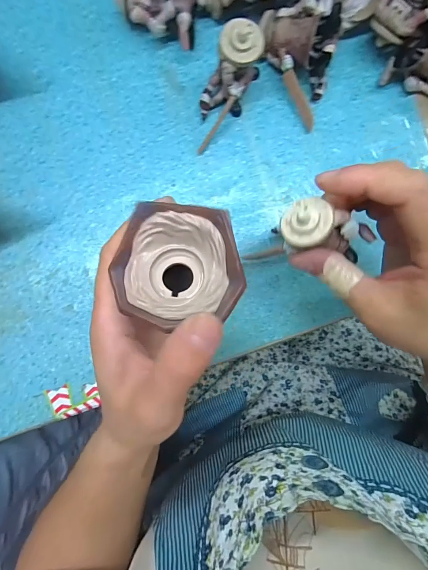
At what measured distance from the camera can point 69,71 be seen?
25.5 cm

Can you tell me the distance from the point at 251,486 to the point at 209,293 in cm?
12.1

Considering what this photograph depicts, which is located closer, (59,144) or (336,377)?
(59,144)

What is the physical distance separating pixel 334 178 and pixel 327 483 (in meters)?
0.166

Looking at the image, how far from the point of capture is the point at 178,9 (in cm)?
22.8

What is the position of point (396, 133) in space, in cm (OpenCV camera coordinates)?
(14.6, -12.2, 26.1)

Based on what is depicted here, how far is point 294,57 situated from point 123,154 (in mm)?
144

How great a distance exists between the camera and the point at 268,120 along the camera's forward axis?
25.9 centimetres

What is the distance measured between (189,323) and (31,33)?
272 millimetres

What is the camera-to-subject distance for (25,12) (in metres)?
0.253

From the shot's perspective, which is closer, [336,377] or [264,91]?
[264,91]

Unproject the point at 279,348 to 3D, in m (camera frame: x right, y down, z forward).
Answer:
(0.091, 0.088, 0.448)

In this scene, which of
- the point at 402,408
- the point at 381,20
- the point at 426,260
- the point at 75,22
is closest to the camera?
the point at 426,260

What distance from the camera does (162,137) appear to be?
257 millimetres

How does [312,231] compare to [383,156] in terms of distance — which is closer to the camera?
[312,231]

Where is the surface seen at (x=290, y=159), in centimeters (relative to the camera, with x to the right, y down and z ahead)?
(6.2, -10.0, 26.1)

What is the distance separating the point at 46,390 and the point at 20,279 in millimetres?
91

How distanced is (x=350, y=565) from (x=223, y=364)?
9.91 inches

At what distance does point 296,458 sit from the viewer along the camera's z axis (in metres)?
0.212

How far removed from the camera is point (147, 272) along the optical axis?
0.160 meters

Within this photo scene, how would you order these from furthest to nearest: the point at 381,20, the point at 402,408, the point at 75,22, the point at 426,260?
the point at 402,408
the point at 75,22
the point at 381,20
the point at 426,260

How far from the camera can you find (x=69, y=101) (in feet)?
0.836

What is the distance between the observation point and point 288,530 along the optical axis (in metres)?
0.205
